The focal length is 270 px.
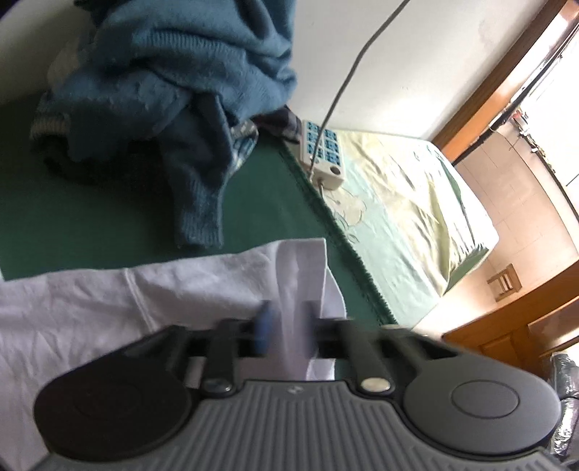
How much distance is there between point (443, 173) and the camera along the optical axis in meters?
0.805

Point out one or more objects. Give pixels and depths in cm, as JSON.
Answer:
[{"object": "green table cover", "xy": [90, 225], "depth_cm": 15.5}, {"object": "power strip", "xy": [321, 154], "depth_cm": 47.4}, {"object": "heaped blue sweater", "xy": [173, 83], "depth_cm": 14.7}, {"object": "bed", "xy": [415, 217], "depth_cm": 57.6}]

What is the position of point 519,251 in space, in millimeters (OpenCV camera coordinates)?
(1747, 66, 1650)

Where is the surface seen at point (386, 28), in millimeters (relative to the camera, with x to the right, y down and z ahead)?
(175, -432, 402)

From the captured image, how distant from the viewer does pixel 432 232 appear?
0.582 m

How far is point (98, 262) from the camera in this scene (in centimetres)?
14.6

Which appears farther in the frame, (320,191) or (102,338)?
(320,191)

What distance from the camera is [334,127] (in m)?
0.637

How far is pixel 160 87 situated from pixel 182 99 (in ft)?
0.064

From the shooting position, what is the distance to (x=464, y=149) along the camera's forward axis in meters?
1.033

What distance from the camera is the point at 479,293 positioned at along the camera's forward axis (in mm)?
1726

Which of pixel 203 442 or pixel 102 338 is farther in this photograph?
pixel 102 338

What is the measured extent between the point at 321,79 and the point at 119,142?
43.7 cm

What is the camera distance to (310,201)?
0.258m

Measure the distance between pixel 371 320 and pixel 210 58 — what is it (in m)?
0.238

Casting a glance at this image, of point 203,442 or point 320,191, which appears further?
point 320,191

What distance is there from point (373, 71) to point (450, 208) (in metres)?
0.433

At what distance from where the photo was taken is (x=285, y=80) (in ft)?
0.863
